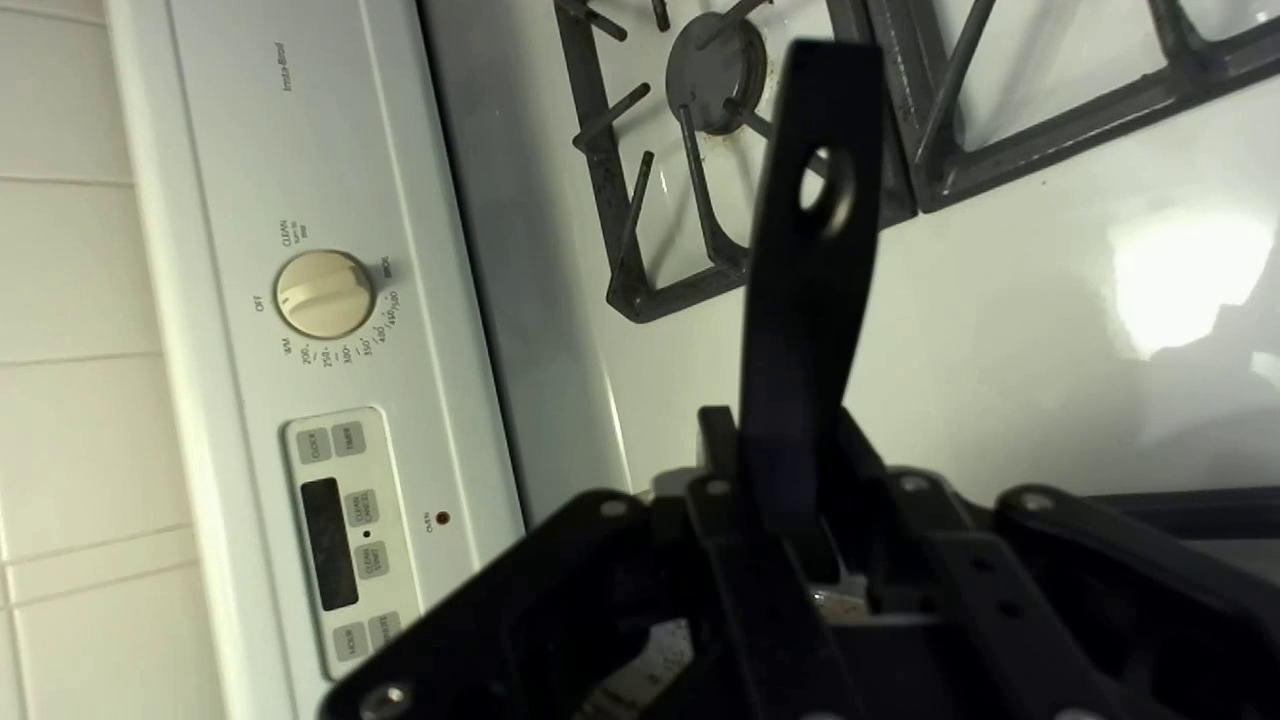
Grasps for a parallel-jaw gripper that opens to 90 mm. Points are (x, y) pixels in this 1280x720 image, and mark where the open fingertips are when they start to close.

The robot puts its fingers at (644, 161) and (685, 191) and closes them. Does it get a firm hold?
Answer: No

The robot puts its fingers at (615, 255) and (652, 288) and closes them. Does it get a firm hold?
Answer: Yes

